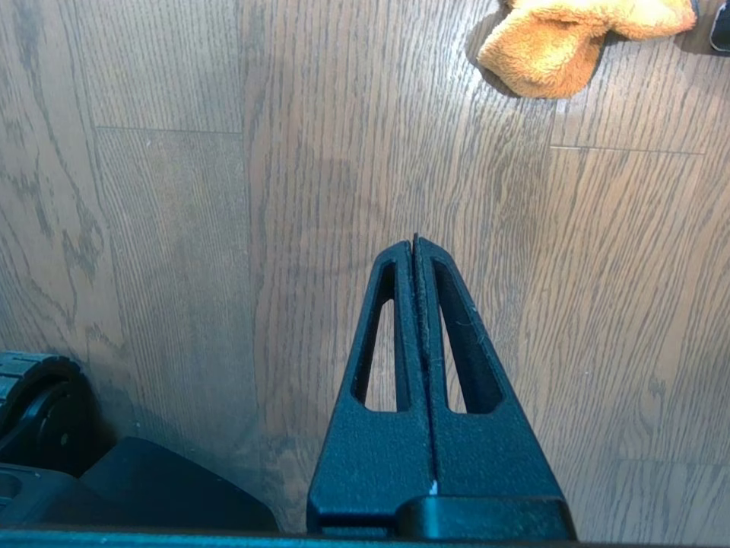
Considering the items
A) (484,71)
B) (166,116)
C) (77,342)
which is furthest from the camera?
(77,342)

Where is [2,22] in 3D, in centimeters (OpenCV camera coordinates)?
(-28.2, -19.6, 38.4)

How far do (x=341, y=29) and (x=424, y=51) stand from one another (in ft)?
0.212

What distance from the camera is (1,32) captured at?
1.268 feet

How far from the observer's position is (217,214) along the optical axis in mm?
427

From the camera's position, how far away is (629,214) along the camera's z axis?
403 millimetres

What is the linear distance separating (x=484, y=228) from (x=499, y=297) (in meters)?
0.065

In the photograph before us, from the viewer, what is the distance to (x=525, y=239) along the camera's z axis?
0.415m

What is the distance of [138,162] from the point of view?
41.6 cm

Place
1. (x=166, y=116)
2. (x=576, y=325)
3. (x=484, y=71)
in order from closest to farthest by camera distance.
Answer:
1. (x=484, y=71)
2. (x=166, y=116)
3. (x=576, y=325)

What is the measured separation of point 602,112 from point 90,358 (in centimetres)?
51.5

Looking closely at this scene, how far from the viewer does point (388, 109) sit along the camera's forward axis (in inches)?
15.21

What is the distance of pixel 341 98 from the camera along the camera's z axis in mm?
386

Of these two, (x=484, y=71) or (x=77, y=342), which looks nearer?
(x=484, y=71)

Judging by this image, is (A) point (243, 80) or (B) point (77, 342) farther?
(B) point (77, 342)

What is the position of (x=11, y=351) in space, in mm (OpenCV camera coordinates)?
(-320, 70, 445)

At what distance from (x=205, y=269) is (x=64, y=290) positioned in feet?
0.467

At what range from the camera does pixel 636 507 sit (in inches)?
20.55

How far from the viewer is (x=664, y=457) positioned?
0.498 m

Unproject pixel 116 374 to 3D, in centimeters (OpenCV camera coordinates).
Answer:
(-24.9, 10.1, 49.4)

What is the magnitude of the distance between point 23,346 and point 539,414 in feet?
1.691

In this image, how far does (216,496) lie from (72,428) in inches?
6.06

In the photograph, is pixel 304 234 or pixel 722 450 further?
pixel 722 450
